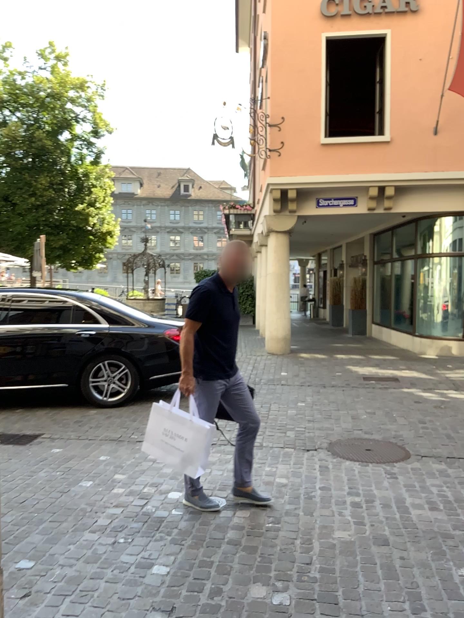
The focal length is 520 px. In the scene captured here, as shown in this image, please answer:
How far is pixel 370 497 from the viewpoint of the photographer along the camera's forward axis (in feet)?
12.0

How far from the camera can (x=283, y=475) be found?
404cm

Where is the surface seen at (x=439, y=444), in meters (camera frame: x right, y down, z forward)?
(1.95, 1.29, 4.88)

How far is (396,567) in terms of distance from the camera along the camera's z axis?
2.71 m

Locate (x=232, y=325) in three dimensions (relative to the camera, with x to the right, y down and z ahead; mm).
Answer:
(-6, 121, 3346)

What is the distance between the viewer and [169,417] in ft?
10.6

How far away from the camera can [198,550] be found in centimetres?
286

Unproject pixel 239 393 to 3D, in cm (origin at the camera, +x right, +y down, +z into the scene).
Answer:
(4, 57, 344)

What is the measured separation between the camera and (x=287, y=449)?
4680 mm

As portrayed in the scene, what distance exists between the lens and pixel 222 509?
134 inches

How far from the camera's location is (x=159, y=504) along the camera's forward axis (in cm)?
349

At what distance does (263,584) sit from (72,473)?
212 centimetres

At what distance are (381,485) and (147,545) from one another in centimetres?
186

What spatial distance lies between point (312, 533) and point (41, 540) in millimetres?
1573

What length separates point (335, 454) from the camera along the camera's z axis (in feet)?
15.0
